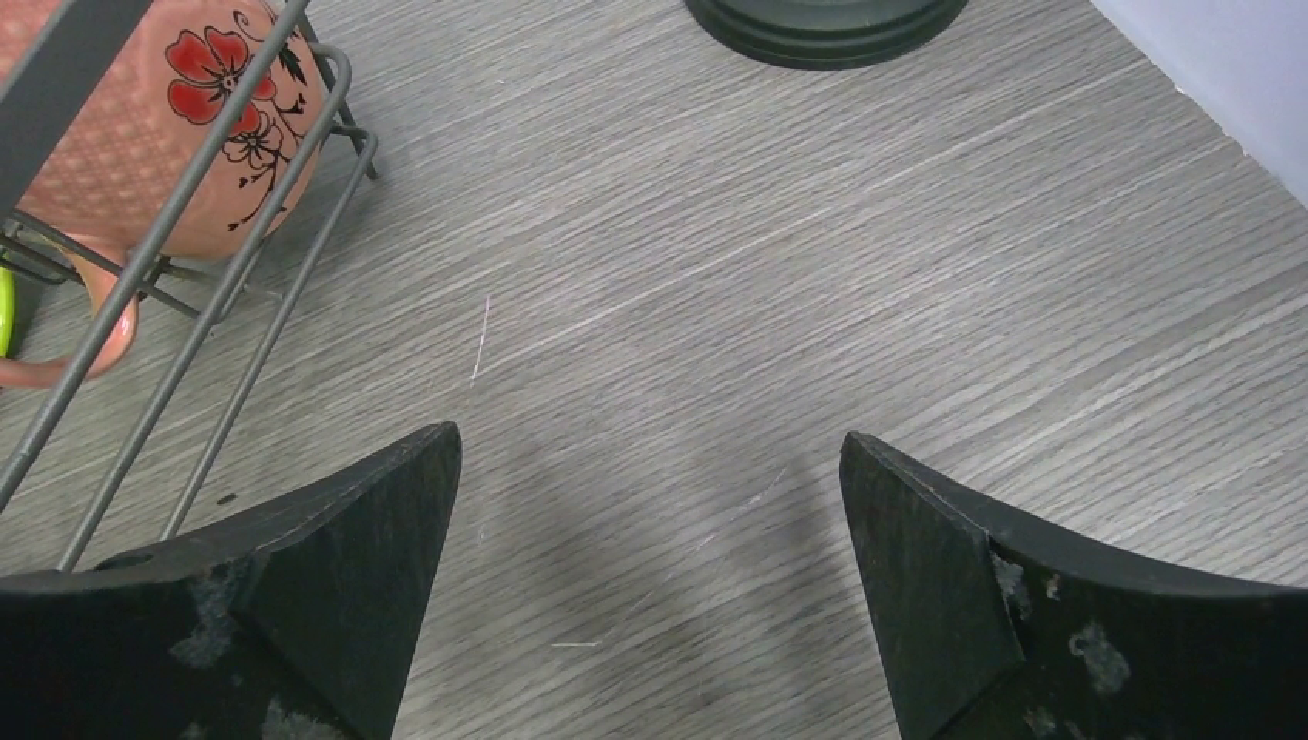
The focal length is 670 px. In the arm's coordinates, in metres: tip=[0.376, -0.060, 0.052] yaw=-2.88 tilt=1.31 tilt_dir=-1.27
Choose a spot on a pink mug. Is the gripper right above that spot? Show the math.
Pink mug: pixel (97, 193)
Going straight down, the gripper lands at: (664, 489)
Error right in the image ≈ -0.119 m
Error up in the image ≈ 0.051 m
Image right, in the arm's axes = (cos(yaw), sin(yaw)) = (cos(-2.88), sin(-2.88)) = (-0.966, -0.259)
Image up, in the arm's axes = (-sin(yaw), cos(yaw)) = (0.259, -0.966)
Move = error right × image right + error up × image up = -0.119 × (-0.966, -0.259) + 0.051 × (0.259, -0.966) = (0.128, -0.018) m
Goal = tip + move = (0.376, -0.060) + (0.128, -0.018) = (0.504, -0.078) m
Length of the move = √(0.128² + (-0.018)²) = 0.129 m
Lined up (within 0.02 m)? 0.129 ≥ 0.02, so no
